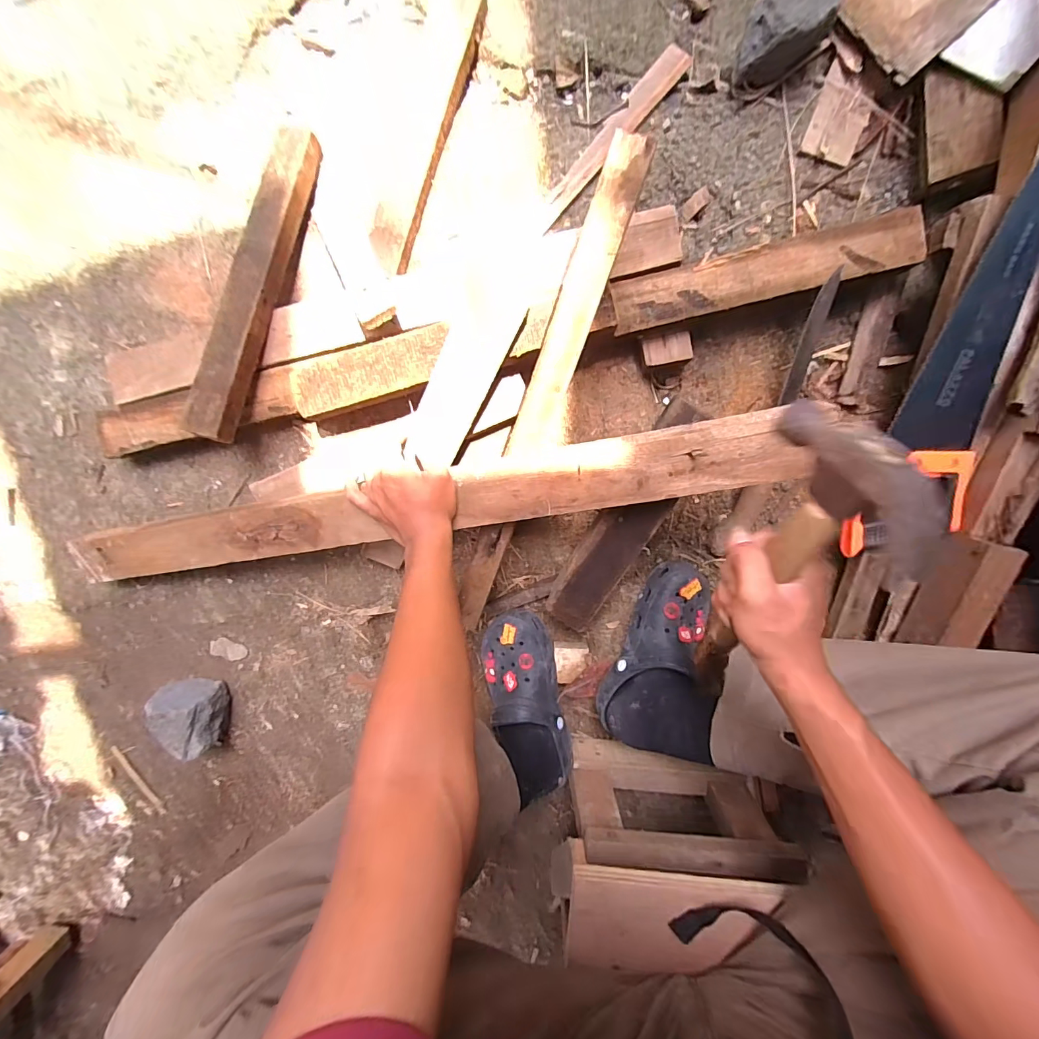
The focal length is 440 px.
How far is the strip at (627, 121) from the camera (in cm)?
55.1
